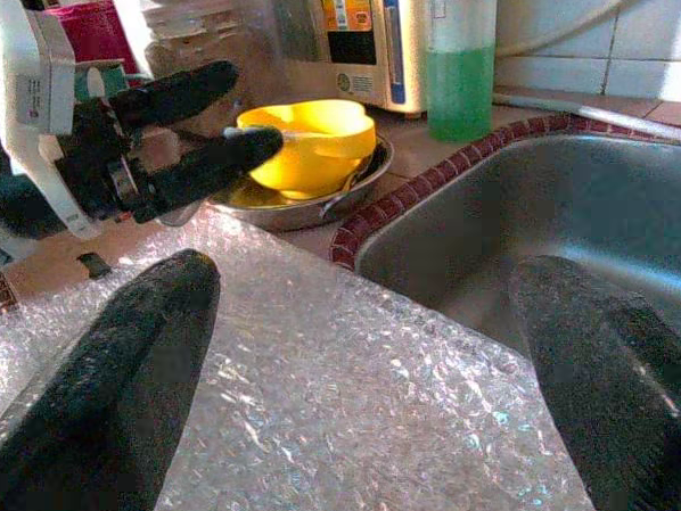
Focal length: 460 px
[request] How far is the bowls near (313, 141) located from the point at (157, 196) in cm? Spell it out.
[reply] twelve centimetres
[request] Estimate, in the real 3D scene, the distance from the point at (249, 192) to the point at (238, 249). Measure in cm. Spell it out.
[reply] eight centimetres
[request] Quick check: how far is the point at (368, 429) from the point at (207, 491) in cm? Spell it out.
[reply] six centimetres
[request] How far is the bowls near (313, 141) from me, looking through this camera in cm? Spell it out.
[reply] thirty-two centimetres
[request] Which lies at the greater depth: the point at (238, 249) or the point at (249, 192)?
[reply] the point at (249, 192)
